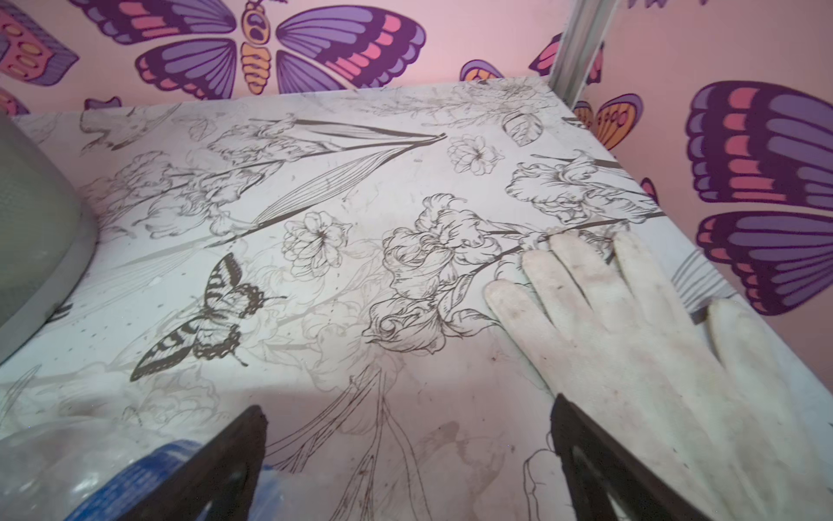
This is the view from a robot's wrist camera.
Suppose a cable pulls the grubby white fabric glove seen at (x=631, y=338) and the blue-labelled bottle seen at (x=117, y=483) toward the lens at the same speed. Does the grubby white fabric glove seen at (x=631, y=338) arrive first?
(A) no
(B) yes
A
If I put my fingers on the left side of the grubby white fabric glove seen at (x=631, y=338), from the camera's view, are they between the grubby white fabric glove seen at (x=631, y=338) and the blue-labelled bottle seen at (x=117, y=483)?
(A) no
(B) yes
B
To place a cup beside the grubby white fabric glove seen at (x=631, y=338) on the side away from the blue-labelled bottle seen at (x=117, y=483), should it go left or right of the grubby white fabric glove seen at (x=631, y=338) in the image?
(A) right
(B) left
A
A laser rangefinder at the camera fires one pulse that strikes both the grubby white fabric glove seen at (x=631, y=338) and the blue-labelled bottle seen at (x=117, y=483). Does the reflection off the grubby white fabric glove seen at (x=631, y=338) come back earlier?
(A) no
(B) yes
A
